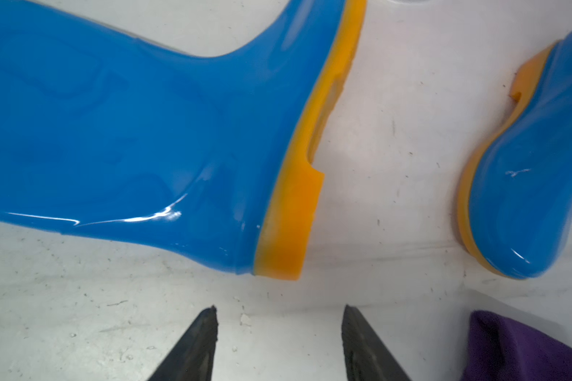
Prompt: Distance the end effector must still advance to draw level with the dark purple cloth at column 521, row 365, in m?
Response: The forward distance from the fingertips along the gripper's pointing direction to the dark purple cloth at column 521, row 365 is 0.032 meters.

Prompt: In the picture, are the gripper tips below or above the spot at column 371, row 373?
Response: In the picture, the gripper tips are above the spot at column 371, row 373.

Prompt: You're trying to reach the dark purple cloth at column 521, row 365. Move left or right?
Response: To grasp the dark purple cloth at column 521, row 365, the jaws have to slide right.

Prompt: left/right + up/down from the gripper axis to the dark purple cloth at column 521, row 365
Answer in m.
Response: The alignment correction needed for the dark purple cloth at column 521, row 365 in gripper coordinates is 0.152 meters right and 0.083 meters down.

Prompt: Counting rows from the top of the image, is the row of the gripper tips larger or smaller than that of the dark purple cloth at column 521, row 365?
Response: The row number is smaller for the gripper tips.

